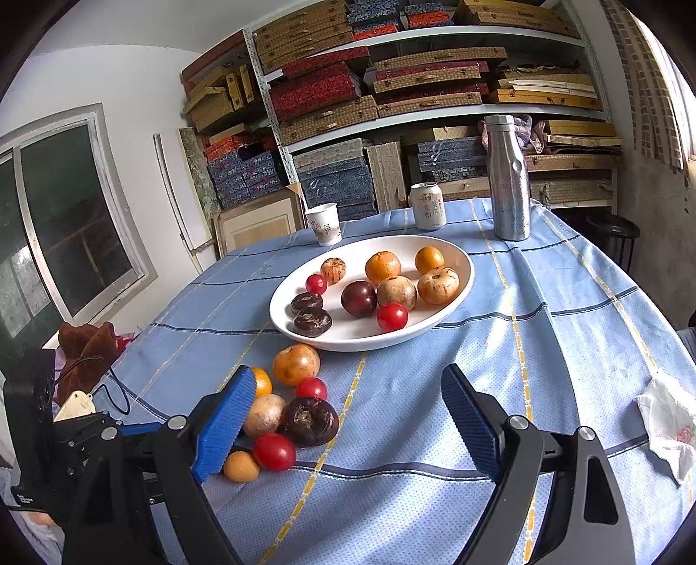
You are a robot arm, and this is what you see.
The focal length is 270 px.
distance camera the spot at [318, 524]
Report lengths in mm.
Approximately 122 mm.
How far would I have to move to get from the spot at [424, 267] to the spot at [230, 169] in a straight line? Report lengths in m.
Approximately 1.662 m.
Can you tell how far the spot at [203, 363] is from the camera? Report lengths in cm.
Approximately 32.3 cm.
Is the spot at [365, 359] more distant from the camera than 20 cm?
Yes.
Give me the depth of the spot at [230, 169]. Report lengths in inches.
Approximately 59.0 in.
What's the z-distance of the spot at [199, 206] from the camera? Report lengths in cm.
Approximately 148.9 cm.
